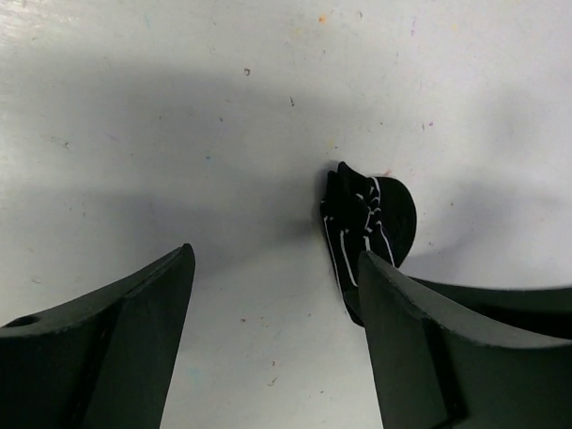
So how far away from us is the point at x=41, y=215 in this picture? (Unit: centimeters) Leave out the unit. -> 13.8
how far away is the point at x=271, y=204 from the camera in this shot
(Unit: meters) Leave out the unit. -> 0.186
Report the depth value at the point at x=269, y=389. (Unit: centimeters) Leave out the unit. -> 23.0
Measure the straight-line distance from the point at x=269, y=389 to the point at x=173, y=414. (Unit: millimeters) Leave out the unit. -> 59
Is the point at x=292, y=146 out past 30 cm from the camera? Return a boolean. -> False
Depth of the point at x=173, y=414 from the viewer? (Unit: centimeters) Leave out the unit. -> 20.1
